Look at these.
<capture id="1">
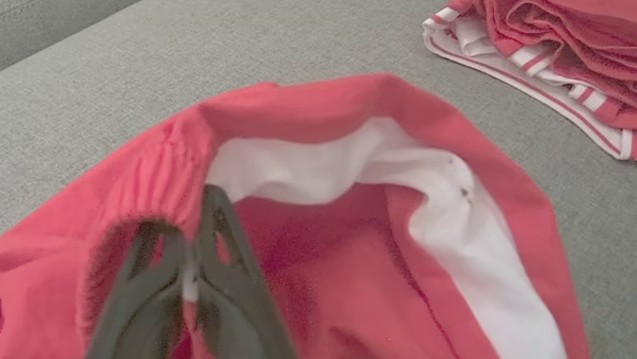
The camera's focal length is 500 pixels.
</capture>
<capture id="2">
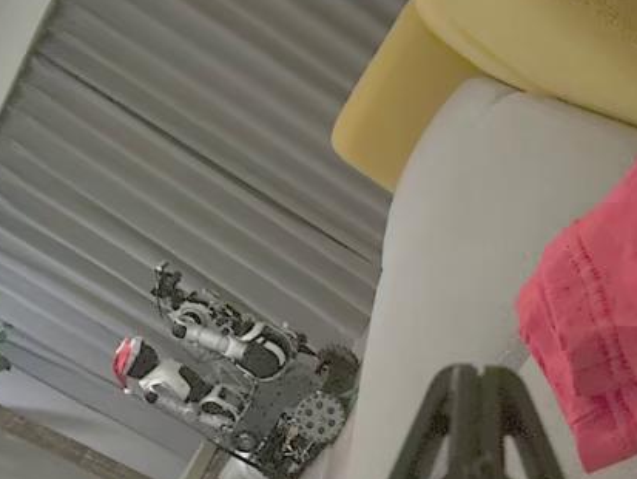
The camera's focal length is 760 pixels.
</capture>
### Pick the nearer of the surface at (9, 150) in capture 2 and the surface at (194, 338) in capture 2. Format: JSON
{"result": "surface at (194, 338) in capture 2"}

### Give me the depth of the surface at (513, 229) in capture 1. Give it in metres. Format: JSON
{"result_m": 0.170}

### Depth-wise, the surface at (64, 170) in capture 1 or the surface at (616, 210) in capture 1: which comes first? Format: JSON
{"result": "surface at (64, 170) in capture 1"}

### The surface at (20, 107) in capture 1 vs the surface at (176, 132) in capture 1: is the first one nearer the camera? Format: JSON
{"result": false}

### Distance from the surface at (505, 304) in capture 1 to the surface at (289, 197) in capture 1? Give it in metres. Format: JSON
{"result_m": 0.067}

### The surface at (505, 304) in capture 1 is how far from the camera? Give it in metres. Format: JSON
{"result_m": 0.149}

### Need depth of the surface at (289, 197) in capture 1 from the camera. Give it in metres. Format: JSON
{"result_m": 0.122}

